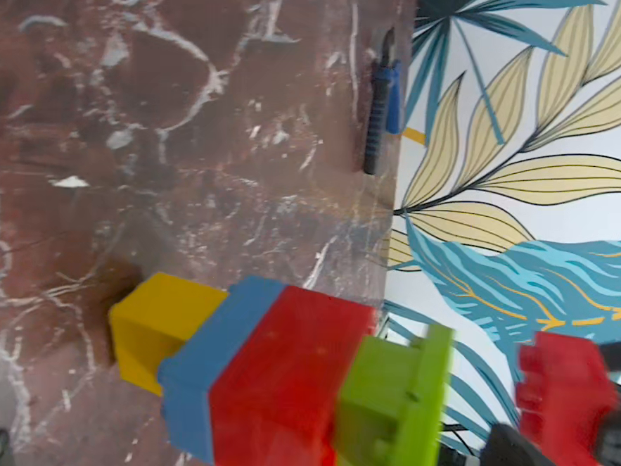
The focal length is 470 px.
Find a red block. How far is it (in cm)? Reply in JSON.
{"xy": [275, 391], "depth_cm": 15.0}
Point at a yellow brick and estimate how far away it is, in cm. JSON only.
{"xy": [162, 312], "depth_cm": 19.1}
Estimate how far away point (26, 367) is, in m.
0.164
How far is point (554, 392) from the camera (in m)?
0.156
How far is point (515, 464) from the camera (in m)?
0.084
